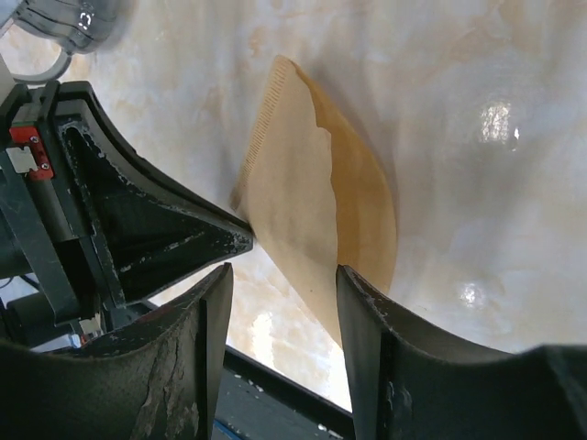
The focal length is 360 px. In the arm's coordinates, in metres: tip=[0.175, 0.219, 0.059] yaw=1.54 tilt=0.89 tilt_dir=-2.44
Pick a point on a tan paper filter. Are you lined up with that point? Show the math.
Tan paper filter: pixel (313, 194)
Going straight down, the gripper lands at: (320, 255)
Offset right in the image ≈ -0.004 m
Offset up in the image ≈ 0.028 m
Image right, in the arm's axes = (cos(yaw), sin(yaw)) = (cos(1.54), sin(1.54)) = (0.031, 1.000)
Image up, in the arm's axes = (-sin(yaw), cos(yaw)) = (-1.000, 0.031)
Move = offset right · image right + offset up · image up = -0.004 · (0.031, 1.000) + 0.028 · (-1.000, 0.031) = (-0.028, -0.003) m
Goal = tip + move = (0.175, 0.219) + (-0.028, -0.003) = (0.147, 0.216) m
Distance to move = √((-0.028)² + (-0.003)²) = 0.028 m
Lined up (within 0.02 m)? 0.028 ≥ 0.02, so no
